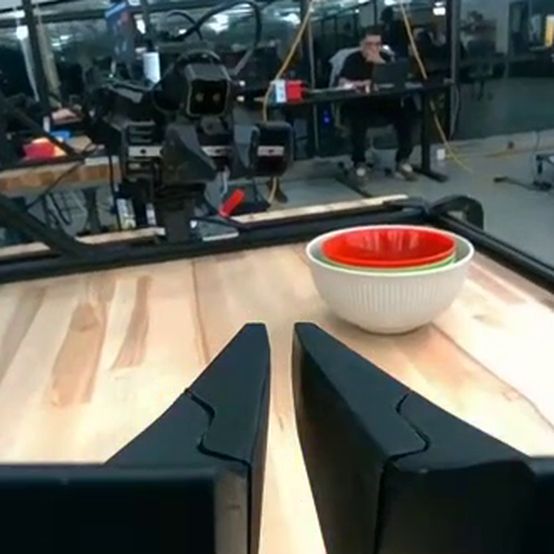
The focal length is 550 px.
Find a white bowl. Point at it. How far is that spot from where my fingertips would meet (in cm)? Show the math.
Where the fingertips would meet: at (291, 357), depth ≈ 10.9 cm
White bowl: at (386, 303), depth ≈ 45.9 cm
Forward = object depth - fingertip depth = 45.9 - 10.9 = 35.0 cm
Right of the fingertips ≈ 11.4 cm
Down from the fingertips ≈ 1.4 cm
Total distance = sqrt(forward^2 + right^2 + down^2) = sqrt(35.0^2 + 11.4^2 + 1.4^2) = 36.8 cm
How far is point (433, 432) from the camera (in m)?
0.063
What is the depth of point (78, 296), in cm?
63.7
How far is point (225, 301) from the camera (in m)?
0.584
